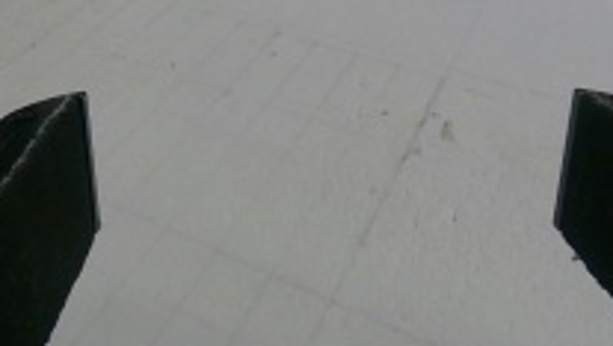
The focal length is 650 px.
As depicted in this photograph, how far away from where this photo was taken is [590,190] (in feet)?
0.335

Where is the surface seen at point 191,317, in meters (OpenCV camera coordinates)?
(-0.034, 0.042, 0.192)

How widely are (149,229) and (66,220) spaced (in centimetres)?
12.5

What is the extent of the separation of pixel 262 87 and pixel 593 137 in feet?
0.594

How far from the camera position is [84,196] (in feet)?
0.331

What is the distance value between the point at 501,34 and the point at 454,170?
0.310ft

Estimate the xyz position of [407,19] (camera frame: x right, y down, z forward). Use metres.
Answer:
(0.047, -0.074, 0.305)

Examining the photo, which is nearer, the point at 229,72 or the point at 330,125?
the point at 330,125

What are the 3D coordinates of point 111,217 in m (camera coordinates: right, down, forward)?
(-0.066, 0.015, 0.217)

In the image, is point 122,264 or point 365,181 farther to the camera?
point 365,181

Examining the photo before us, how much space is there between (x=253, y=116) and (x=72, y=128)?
16.1 centimetres

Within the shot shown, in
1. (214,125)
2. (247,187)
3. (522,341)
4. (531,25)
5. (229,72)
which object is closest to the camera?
(522,341)

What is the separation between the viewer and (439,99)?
0.866 ft

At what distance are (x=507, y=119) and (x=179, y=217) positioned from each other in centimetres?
13.2

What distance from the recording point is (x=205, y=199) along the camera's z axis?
224 mm

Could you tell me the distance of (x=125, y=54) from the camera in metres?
0.280

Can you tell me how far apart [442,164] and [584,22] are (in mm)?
126

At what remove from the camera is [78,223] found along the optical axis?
9.6 cm

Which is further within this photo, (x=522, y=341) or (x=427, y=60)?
(x=427, y=60)

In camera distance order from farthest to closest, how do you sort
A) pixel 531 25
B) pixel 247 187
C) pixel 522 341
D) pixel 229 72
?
pixel 531 25 > pixel 229 72 > pixel 247 187 > pixel 522 341

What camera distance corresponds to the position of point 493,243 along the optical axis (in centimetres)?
21.5

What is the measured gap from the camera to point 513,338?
0.192m

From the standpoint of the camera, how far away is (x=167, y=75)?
0.888ft
